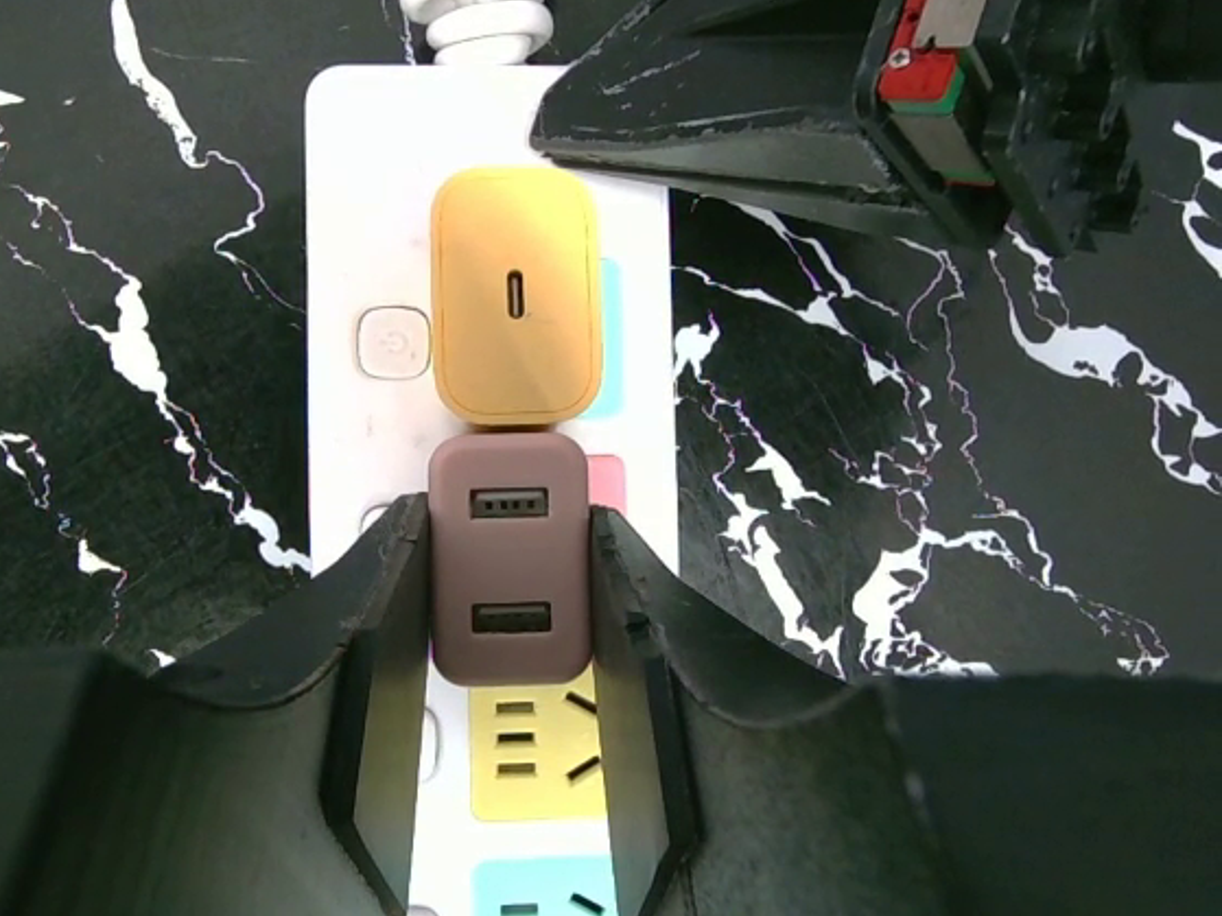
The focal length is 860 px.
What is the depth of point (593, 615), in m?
0.13
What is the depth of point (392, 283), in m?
0.18
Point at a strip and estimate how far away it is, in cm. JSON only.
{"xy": [350, 217], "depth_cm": 18.1}
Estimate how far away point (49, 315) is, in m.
0.21
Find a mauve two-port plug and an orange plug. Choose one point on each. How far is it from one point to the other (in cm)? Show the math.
Mauve two-port plug: pixel (508, 630), depth ≈ 13.4 cm
Orange plug: pixel (510, 298), depth ≈ 14.0 cm
Gap across the image ≈ 5.3 cm
Depth gap = 14.0 - 13.4 = 0.6 cm
Total distance = √(gap across the image² + depth gap²) = √(5.3² + 0.6²) = 5.3 cm
